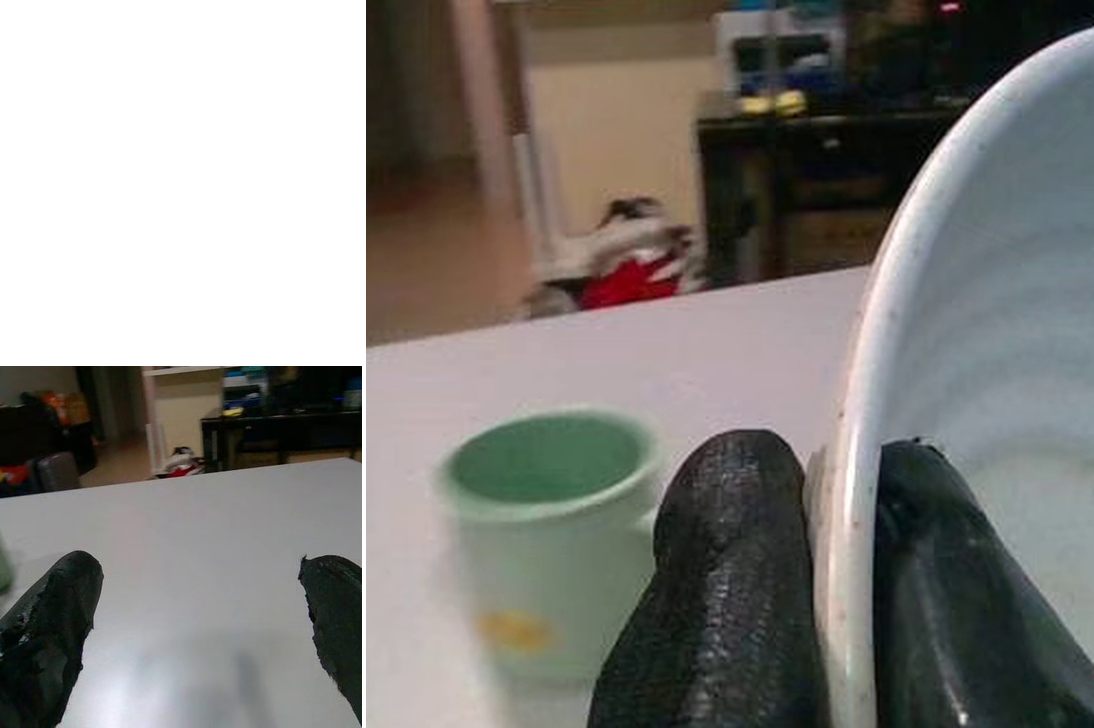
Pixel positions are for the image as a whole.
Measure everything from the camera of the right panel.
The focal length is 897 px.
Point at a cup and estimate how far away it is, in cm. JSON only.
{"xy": [548, 533], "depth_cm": 29.6}
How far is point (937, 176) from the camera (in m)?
0.080
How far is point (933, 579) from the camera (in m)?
0.065
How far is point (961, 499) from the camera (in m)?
0.073
